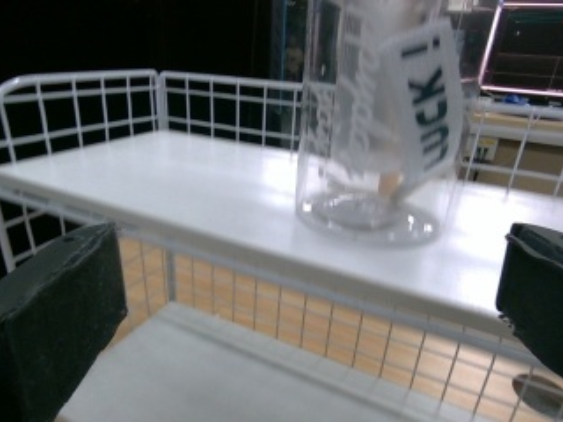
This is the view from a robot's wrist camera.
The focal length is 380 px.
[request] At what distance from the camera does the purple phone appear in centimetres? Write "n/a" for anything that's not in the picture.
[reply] n/a
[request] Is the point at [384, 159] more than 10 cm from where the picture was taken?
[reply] Yes
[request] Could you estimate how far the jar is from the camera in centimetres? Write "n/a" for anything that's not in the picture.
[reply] 17.4
